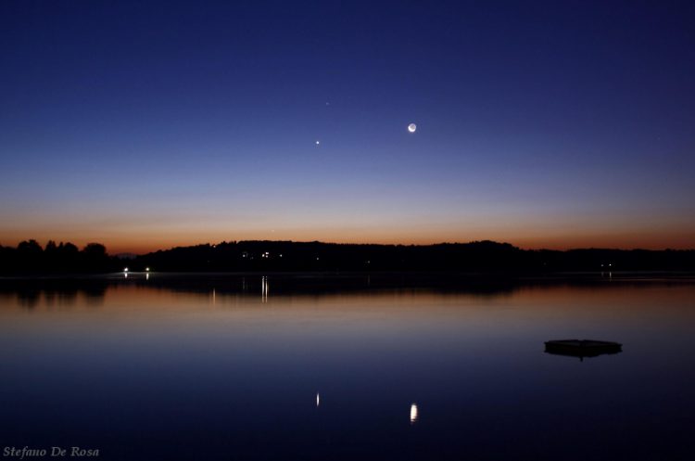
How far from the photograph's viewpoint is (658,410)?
1661 cm

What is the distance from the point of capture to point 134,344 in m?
29.2

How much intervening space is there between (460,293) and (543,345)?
139 ft

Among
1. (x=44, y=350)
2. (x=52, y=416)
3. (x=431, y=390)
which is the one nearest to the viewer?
(x=52, y=416)

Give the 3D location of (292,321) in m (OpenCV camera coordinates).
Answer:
(-3.24, 5.34, 39.91)

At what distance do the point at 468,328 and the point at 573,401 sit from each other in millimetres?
18356

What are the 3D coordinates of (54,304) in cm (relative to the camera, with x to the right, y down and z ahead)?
(-2273, 575, 5256)

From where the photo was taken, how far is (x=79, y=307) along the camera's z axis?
50.7 m

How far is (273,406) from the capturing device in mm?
16719

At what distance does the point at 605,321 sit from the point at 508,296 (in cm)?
2631

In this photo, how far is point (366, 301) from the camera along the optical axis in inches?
2261

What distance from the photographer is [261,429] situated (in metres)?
14.5

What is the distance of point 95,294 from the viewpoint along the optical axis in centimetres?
7081

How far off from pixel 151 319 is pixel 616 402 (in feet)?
101

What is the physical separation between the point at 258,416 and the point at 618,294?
6067cm

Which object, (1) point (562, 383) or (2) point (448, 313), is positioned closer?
(1) point (562, 383)

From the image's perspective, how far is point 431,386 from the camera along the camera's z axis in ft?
64.1

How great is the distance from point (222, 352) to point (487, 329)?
591 inches

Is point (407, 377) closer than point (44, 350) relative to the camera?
Yes

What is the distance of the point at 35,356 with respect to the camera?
25.5 m

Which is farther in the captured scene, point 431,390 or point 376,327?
point 376,327

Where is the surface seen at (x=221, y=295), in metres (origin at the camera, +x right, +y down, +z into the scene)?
(-12.77, 6.55, 68.44)

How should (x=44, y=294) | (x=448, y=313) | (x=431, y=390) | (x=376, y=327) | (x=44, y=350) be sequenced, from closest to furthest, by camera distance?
(x=431, y=390)
(x=44, y=350)
(x=376, y=327)
(x=448, y=313)
(x=44, y=294)
